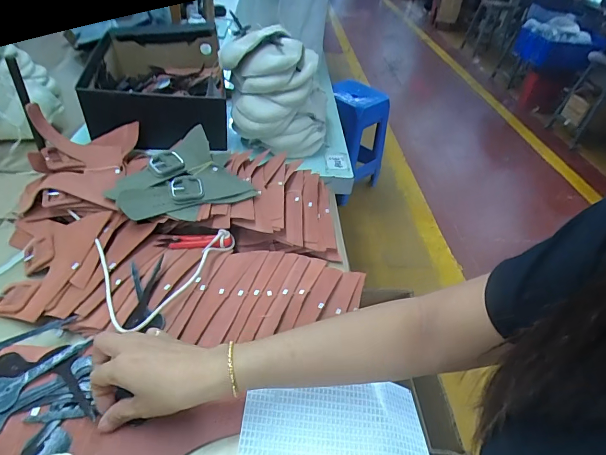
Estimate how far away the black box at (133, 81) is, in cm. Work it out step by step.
Edge pixels: (74, 87), (224, 87)
Physical size: about 30.0 cm
Size in pixels = 224 - 74 = 150 px
Focal length: about 380 px
Depth = focal length * physical size / size in pixels = 380 * 30.0 / 150 = 76.0 cm
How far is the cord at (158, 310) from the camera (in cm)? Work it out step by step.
Edge pixels: (94, 242), (234, 242)
Physical size: about 18.1 cm
Size in pixels = 234 - 94 = 140 px
Depth = focal length * physical size / size in pixels = 380 * 18.1 / 140 = 49.1 cm
